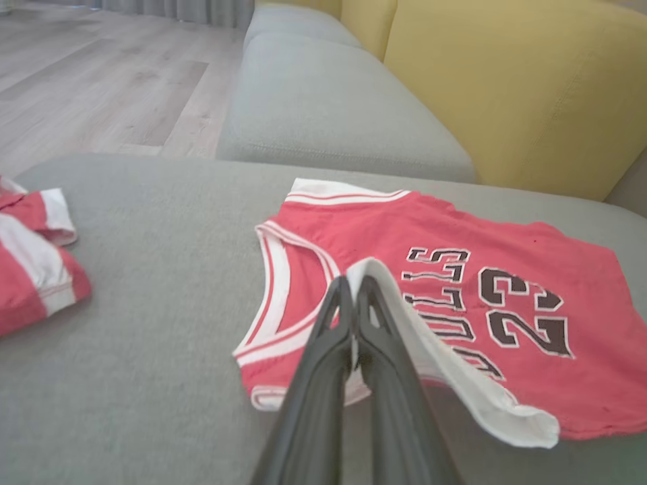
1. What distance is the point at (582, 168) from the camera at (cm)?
~66.7 centimeters
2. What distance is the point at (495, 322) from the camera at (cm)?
~29.2 centimeters
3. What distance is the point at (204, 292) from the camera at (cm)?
~29.0 centimeters
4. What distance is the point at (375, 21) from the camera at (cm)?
~161.9 centimeters
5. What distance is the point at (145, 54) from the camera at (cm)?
~216.2 centimeters
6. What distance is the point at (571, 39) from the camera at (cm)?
~57.1 centimeters
